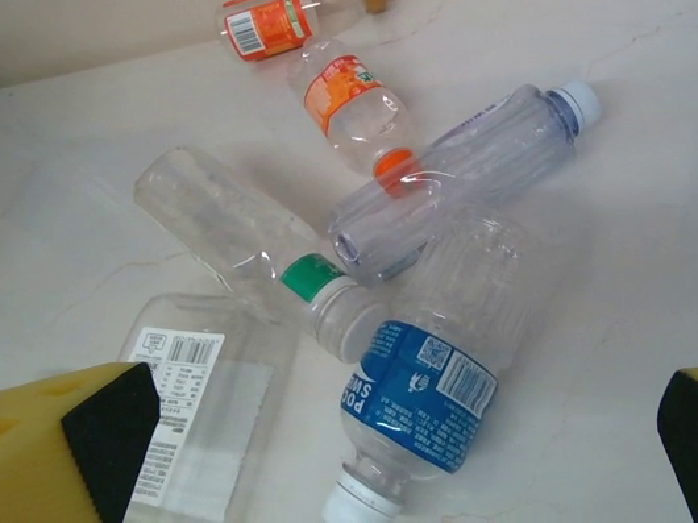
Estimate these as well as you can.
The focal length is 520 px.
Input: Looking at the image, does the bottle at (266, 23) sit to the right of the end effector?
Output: Nope.
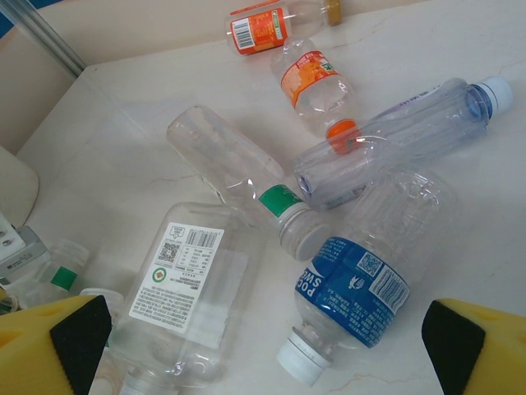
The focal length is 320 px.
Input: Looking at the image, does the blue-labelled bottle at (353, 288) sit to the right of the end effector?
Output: Yep.
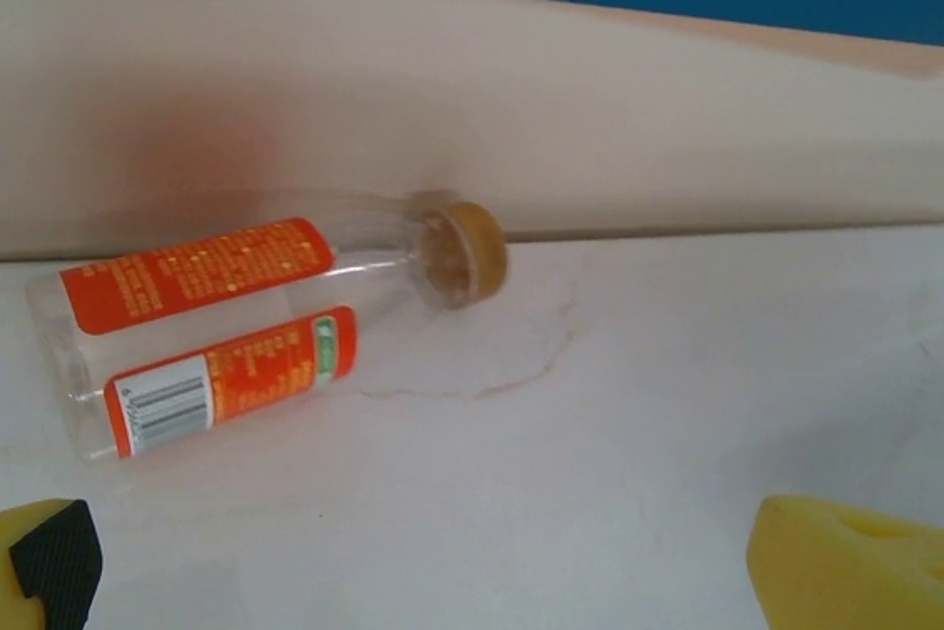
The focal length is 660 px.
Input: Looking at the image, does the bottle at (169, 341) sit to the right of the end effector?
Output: Nope.
